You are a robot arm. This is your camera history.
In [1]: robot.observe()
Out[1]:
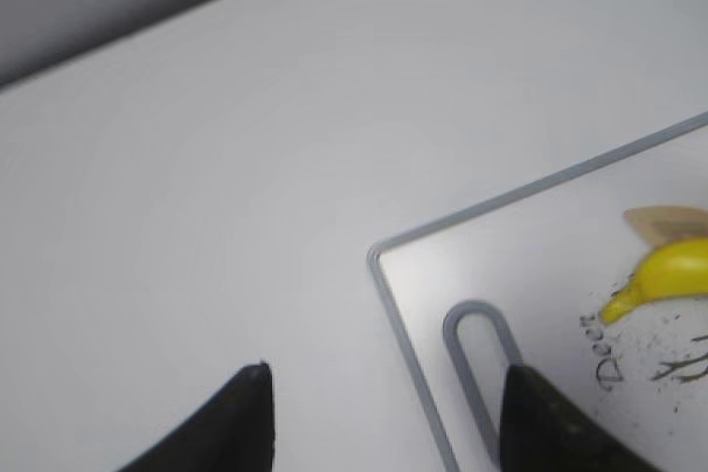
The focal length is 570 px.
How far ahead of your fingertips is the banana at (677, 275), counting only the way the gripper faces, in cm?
19.3
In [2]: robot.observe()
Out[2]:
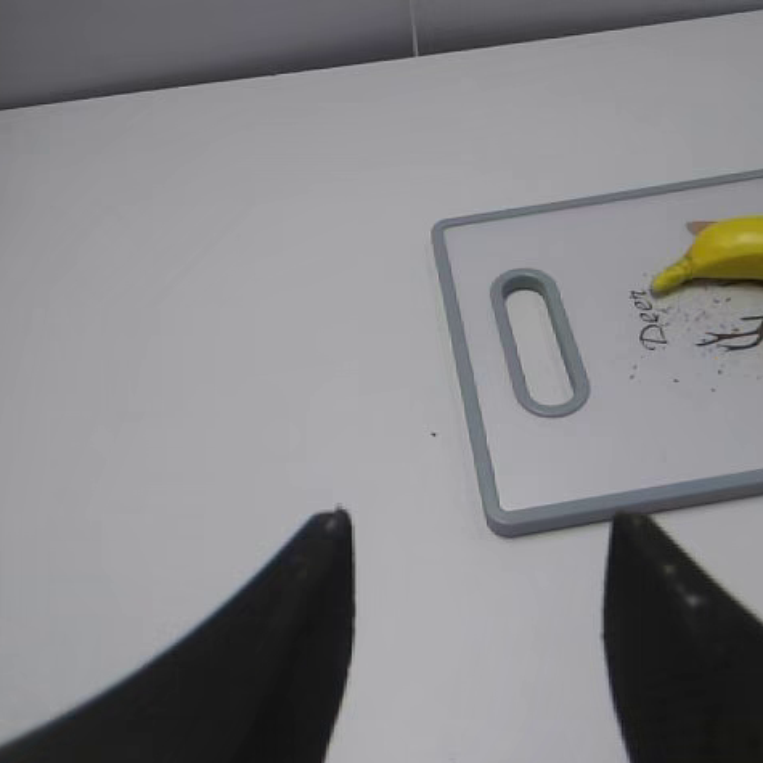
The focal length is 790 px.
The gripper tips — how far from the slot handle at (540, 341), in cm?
33.6
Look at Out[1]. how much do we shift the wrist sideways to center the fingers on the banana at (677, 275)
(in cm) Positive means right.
16.1
